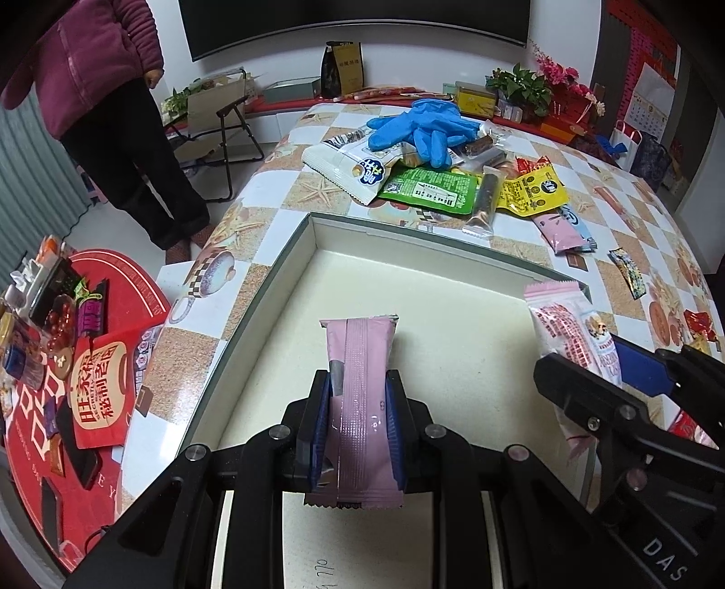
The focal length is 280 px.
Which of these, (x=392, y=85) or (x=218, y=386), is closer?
(x=218, y=386)

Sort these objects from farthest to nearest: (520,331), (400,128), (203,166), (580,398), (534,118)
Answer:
(203,166)
(534,118)
(400,128)
(520,331)
(580,398)

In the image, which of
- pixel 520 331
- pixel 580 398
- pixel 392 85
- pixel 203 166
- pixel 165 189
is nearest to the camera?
pixel 580 398

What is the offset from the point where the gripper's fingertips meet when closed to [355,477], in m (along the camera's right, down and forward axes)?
(0.000, 0.025, -0.044)

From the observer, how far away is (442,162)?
9.72 inches

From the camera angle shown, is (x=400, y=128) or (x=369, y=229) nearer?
(x=369, y=229)

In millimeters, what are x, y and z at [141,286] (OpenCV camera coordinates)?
(-354, -38, 360)

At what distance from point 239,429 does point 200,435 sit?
27 mm

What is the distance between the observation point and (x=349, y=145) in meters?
0.24

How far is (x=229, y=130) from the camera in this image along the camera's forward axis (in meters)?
1.06

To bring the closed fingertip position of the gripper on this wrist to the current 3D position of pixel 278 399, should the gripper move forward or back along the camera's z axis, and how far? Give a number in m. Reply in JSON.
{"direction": "forward", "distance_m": 0.021}

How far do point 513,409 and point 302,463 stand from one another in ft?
0.43

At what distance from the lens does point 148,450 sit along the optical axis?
0.420 feet

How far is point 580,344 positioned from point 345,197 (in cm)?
22.3

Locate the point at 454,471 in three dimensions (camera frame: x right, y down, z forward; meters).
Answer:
(0.025, 0.041, 0.059)

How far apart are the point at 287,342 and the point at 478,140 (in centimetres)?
33.6

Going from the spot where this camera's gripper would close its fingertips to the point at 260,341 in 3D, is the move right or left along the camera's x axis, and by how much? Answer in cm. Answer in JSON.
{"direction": "left", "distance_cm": 5.8}

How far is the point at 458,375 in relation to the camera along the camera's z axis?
0.501 feet

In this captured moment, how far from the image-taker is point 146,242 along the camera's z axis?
1.11 metres

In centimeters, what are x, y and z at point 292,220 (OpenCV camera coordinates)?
(-5.4, -7.6, 22.6)

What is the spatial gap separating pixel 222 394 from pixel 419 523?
126mm

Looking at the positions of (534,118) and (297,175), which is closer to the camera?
(297,175)

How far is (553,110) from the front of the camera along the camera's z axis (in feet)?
2.63

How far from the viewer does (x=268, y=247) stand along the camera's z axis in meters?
0.21

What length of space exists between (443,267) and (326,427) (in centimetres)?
13.4

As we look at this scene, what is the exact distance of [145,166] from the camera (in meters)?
0.62

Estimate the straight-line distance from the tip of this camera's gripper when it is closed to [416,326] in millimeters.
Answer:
61
